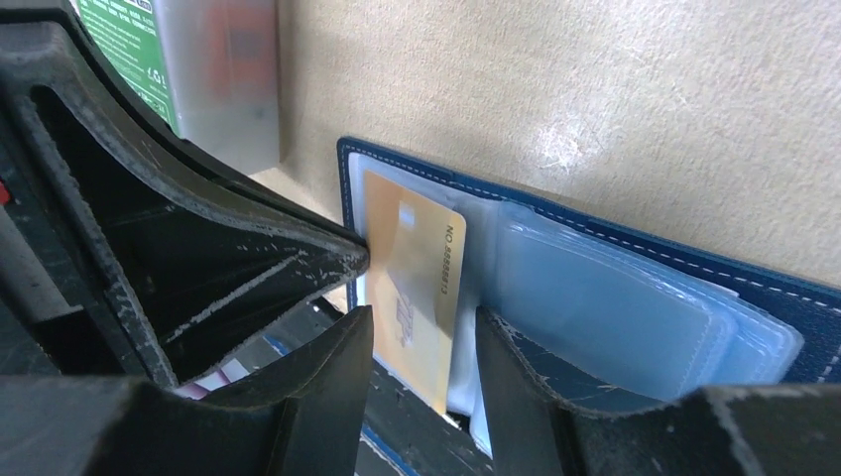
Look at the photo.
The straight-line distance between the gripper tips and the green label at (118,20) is 15.8 cm.
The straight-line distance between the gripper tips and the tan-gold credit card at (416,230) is 3.1 cm.
